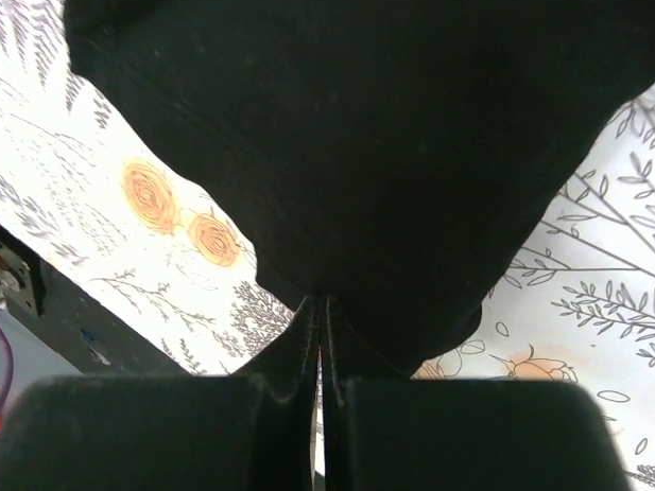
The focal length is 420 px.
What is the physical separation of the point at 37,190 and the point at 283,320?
179 mm

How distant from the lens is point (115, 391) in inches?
1.32

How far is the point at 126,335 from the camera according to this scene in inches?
11.12

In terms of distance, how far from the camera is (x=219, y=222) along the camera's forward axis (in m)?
0.18

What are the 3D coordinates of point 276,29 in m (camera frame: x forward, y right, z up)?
(0.125, -0.015, 0.065)

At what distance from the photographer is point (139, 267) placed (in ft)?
0.77

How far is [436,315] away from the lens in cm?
14.2

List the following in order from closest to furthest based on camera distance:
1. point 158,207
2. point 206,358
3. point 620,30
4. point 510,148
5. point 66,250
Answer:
point 620,30
point 510,148
point 158,207
point 206,358
point 66,250

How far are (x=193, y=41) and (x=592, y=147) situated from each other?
5.00 inches

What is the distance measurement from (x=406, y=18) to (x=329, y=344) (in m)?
0.08

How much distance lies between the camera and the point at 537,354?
0.14m

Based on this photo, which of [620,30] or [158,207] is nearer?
[620,30]

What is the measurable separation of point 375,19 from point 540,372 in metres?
0.12

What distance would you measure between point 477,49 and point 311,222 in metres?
0.08

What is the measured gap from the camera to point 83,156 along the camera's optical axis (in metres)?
0.21

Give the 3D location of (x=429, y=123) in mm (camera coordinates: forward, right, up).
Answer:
(118, 29, 34)

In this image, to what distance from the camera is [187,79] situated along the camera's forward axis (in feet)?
0.49

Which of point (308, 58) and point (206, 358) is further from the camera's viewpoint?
point (206, 358)

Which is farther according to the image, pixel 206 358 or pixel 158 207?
pixel 206 358

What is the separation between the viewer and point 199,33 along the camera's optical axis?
13.9cm

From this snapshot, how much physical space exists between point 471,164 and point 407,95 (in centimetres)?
2.7

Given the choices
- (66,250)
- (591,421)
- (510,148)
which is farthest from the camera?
(66,250)

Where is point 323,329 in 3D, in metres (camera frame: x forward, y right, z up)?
(0.110, -0.001, -0.022)
